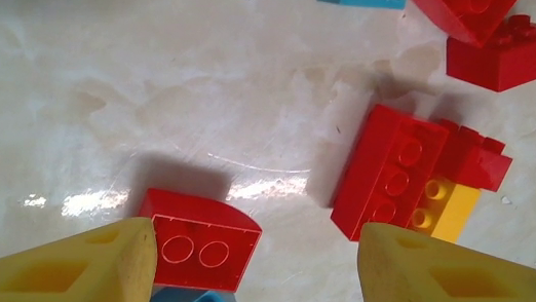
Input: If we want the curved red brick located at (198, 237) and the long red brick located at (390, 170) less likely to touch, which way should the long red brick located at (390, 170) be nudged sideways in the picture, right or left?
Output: right
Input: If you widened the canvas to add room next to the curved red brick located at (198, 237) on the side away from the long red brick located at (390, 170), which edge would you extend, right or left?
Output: left
